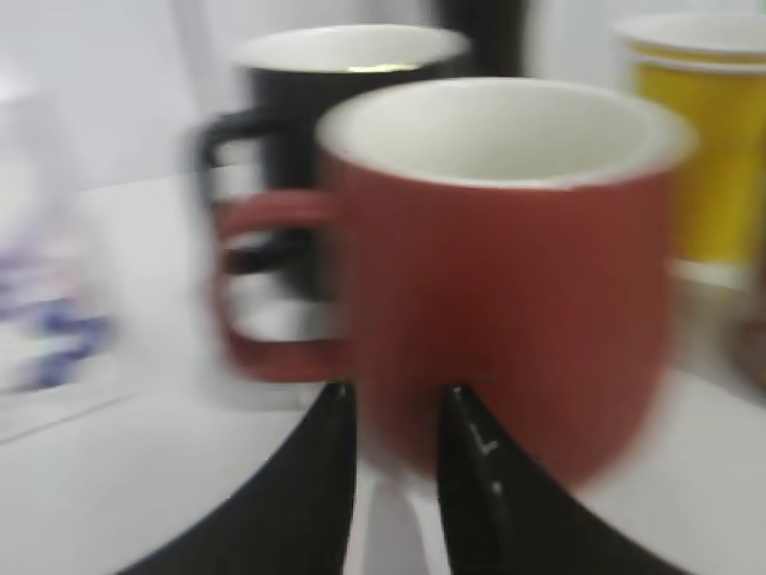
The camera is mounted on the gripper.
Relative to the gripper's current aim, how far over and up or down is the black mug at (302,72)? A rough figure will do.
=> Left: 3 centimetres; up: 6 centimetres.
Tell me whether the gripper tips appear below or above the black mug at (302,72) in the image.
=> Below.
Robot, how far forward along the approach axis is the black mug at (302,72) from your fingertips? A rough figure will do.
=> Around 9 centimetres.
